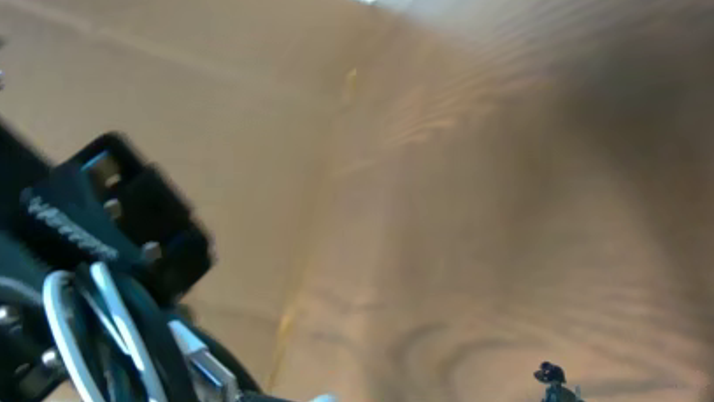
Estimate the camera's range to the spot at pixel (57, 178). Use cm. A rough figure will do.

20

Find the real distance, not the image one, between the spot at pixel (455, 139) and the spot at pixel (190, 95). Use cm. A rough figure will do.

59

At what distance from the camera does the spot at pixel (455, 139) appear? Use cm. A rough figure will do.

53

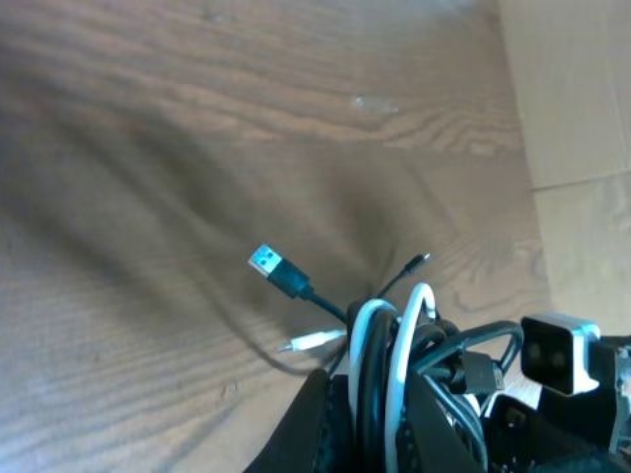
Estimate the camera's range to the spot at pixel (320, 394). Use cm. A rough figure will do.

8

Find the real distance, not the image one, between the spot at pixel (96, 382) and the spot at pixel (128, 427). Use cm. A rough figure will do.

3

At what distance from the camera does the spot at pixel (292, 92) appear? Use cm. A rough figure will do.

37

